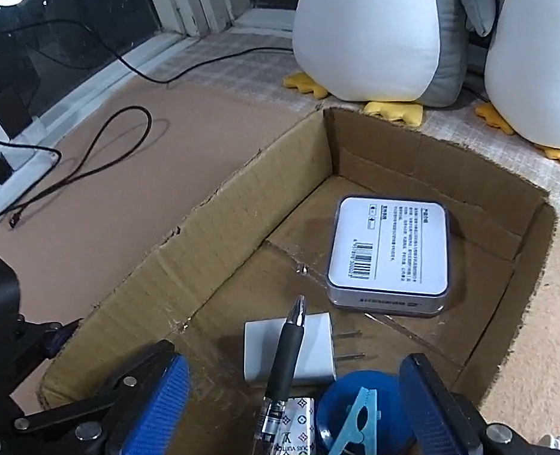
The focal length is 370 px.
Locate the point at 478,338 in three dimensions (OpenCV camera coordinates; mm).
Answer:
(113, 61, 183)

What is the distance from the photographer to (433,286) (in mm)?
182

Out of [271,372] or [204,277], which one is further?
[204,277]

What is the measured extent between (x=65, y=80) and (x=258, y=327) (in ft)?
1.671

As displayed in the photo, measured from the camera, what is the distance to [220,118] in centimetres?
37.5

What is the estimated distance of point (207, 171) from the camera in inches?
12.85

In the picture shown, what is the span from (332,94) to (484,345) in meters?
0.277

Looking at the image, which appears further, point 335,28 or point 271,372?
point 335,28

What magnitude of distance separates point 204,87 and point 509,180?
1.191 ft

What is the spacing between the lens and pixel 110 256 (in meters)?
0.290

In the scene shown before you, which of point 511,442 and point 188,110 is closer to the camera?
point 511,442

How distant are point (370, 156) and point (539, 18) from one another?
0.183 meters

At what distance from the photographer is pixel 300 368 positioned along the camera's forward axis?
0.578ft

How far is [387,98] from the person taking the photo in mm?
323

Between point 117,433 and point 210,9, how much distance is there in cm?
61.2

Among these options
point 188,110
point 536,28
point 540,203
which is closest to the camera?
point 540,203

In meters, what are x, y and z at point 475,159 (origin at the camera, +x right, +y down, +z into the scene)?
(0.112, -0.041, 0.192)

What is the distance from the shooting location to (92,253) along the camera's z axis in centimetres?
29.7

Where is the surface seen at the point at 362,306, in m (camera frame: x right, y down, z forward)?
(0.046, 0.044, 0.203)

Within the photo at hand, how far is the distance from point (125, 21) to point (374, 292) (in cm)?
57.1

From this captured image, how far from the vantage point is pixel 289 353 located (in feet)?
0.567

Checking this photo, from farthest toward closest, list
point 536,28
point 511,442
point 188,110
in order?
1. point 188,110
2. point 536,28
3. point 511,442

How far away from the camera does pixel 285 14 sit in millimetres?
501
